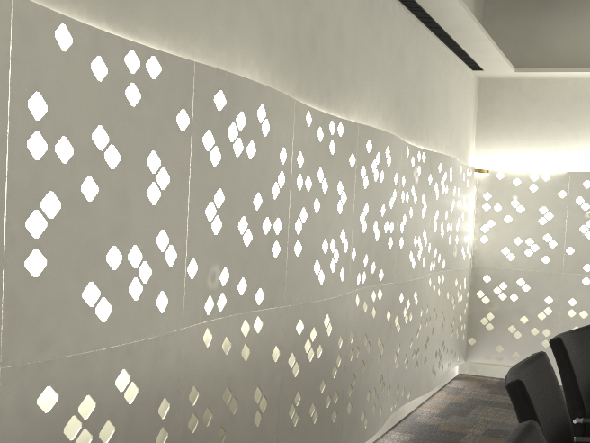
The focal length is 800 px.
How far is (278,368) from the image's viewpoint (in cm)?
252

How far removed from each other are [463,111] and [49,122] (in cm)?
383

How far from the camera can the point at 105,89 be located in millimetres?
1696

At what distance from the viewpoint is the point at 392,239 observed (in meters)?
3.57

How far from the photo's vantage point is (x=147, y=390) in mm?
1842

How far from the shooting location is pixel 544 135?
520 cm

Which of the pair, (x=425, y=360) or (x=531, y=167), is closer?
(x=425, y=360)

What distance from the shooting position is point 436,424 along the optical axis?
13.2 ft

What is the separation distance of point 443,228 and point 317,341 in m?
1.91

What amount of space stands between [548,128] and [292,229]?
10.5 ft

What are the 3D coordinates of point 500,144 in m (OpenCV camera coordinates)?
(1.39, -0.52, 5.32)

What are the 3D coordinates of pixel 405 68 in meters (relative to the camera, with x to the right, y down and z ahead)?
(0.52, -0.72, 3.79)

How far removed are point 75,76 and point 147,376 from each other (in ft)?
2.23

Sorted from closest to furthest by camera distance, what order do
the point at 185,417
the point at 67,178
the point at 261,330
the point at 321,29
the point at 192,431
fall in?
the point at 67,178 → the point at 185,417 → the point at 192,431 → the point at 261,330 → the point at 321,29

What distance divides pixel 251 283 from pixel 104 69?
32.2 inches

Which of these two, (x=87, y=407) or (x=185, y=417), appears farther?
(x=185, y=417)

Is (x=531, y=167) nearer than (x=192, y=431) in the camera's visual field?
No

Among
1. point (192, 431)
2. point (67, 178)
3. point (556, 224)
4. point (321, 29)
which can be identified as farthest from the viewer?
point (556, 224)

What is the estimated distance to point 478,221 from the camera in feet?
17.2

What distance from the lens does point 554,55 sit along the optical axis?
5.18 metres

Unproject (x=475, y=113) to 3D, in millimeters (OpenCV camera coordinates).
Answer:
(1217, -726, 5346)

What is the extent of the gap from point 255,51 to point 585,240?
329 centimetres

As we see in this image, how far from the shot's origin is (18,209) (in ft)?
4.81
